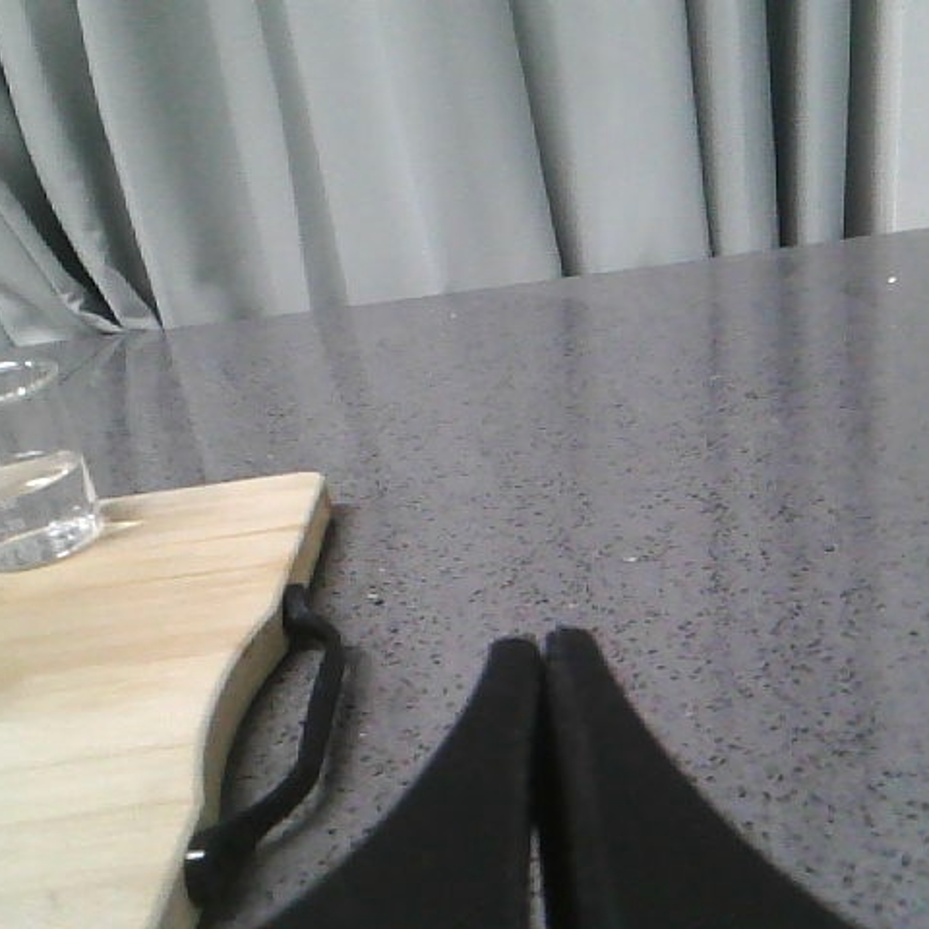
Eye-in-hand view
Q1. Could you estimate how far the black strap handle at <221, 850> is from the fingertips of the gripper? Roughly is fine.
A1. About 123 millimetres from the black strap handle at <221, 850>.

